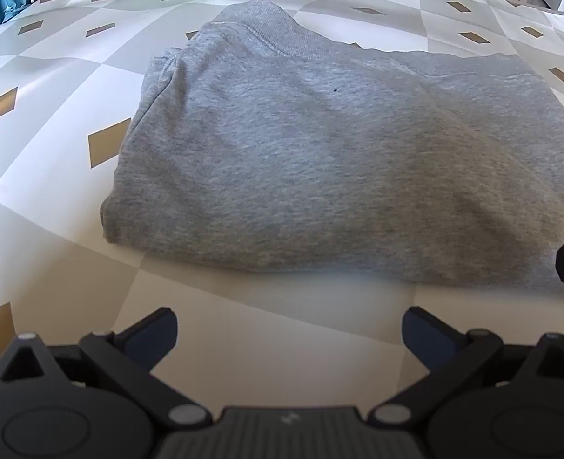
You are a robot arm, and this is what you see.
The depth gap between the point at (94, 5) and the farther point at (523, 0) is 1017 mm.
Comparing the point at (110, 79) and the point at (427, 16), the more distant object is the point at (427, 16).
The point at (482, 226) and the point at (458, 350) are 112 mm apart.
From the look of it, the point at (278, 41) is 283 mm from the camera.
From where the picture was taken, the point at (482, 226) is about 179 mm away.
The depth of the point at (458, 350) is 94 mm.
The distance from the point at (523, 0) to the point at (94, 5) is 2426 mm.
